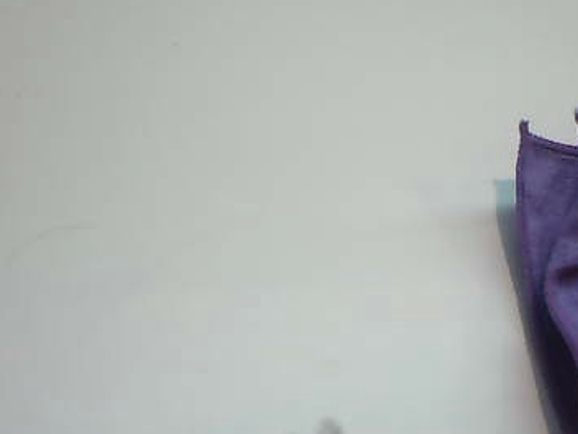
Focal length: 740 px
Compare the spot at pixel (442, 202) with the spot at pixel (562, 388): which one is closer to the camera?
the spot at pixel (562, 388)

The spot at pixel (161, 361) is how far from the camera?
roughly 0.243 m

How far does the spot at pixel (567, 158) lie from the point of view of this shot?
roughly 0.294 m

Which sits in front relative to the camera, the spot at pixel (169, 408) or the spot at pixel (43, 174)?
the spot at pixel (169, 408)

Along the viewing direction, how far away is the spot at pixel (87, 189)?
roughly 0.303 m

Give an estimate of the distance between the spot at pixel (161, 361) and the spot at pixel (87, 189).
roughly 0.091 m

